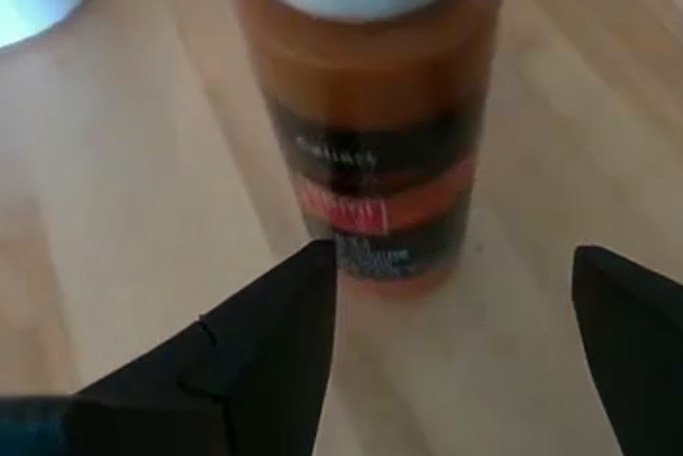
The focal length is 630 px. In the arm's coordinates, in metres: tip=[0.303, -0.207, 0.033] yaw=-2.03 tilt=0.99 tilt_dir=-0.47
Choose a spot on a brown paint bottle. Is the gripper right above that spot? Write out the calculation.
Brown paint bottle: pixel (365, 96)
Going straight down, the gripper lands at: (457, 268)
Error right in the image ≈ -0.014 m
Error up in the image ≈ -0.003 m
Image right, in the arm's axes = (cos(yaw), sin(yaw)) = (cos(-2.03), sin(-2.03)) = (-0.443, -0.896)
Image up, in the arm's axes = (-sin(yaw), cos(yaw)) = (0.896, -0.443)
Move = error right × image right + error up × image up = -0.014 × (-0.443, -0.896) + (-0.003) × (0.896, -0.443) = (0.004, 0.014) m
Target = tip + move = (0.303, -0.207) + (0.004, 0.014) = (0.307, -0.193) m
Distance to move = √(0.004² + 0.014²) = 0.015 m
Lined up (within 0.02 m)? 0.015 < 0.02, so yes
